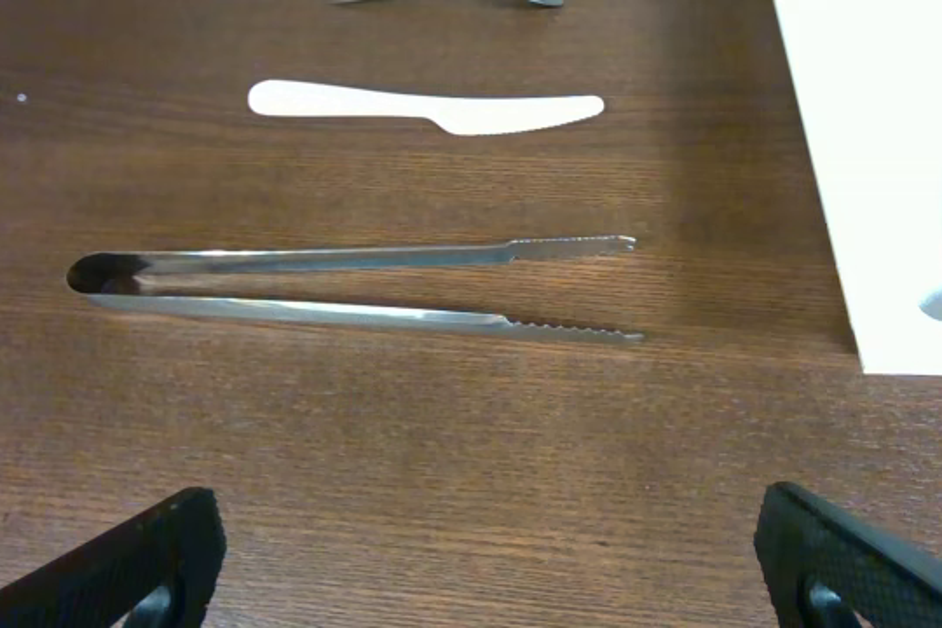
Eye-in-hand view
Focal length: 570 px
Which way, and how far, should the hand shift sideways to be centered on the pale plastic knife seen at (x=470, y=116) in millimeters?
11mm left

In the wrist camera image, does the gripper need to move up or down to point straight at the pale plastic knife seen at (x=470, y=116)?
Up

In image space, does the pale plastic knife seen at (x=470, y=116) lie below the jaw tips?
No

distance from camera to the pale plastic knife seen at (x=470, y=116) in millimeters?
267mm

